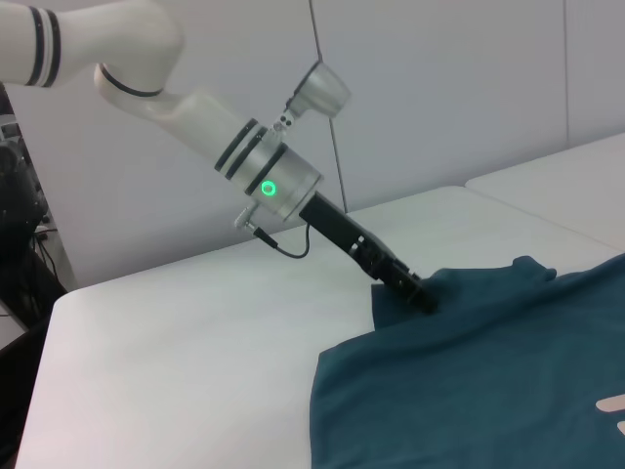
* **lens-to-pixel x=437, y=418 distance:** 417 mm.
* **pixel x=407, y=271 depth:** 553 mm.
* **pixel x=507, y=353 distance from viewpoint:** 474 mm.
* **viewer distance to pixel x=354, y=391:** 461 mm.
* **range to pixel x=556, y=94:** 922 mm.
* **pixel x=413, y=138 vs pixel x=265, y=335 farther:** Pixel x=413, y=138.
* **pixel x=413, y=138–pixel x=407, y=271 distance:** 374 mm.
